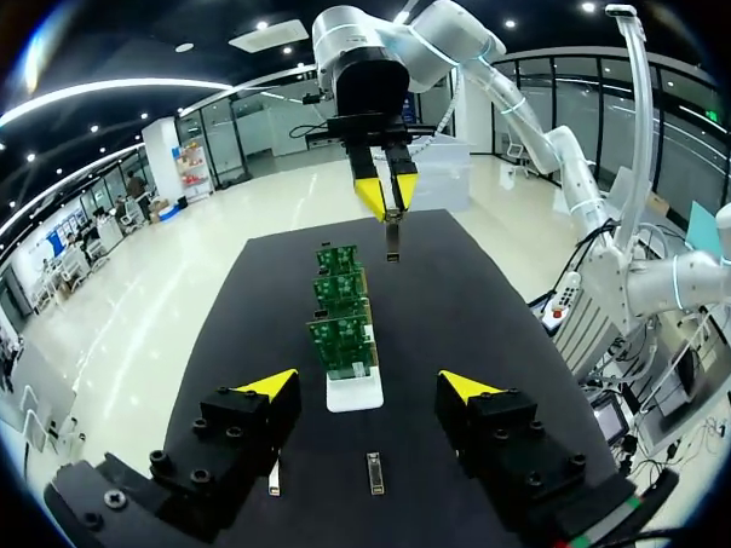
What's the z-distance of the optical module at (x=395, y=240) from the camera in cm?
Answer:
23.0 cm.
Relative to the camera, is the point at (x=178, y=405) nearer than the point at (x=298, y=198)? Write 1 for yes and 0 for no.
Answer:
1
Please tell me the depth of the point at (x=206, y=335) as seen from the camera. Use cm.
Answer:
46.6 cm.
Camera distance of the point at (x=527, y=371) in cm?
Answer:
31.8 cm.
From the camera, how far is the point at (x=438, y=322) in cm?
Answer:
43.6 cm.
What's the depth to the point at (x=247, y=378) in cm?
Answer:
37.7 cm.
Guess how far the point at (x=554, y=219) is from the lens. Use cm.
Answer:
237.1 cm.
If you measured straight from the point at (x=247, y=378) to the optical module at (x=395, y=240) with a ruler, what would you get in cm?
Answer:
34.3 cm.
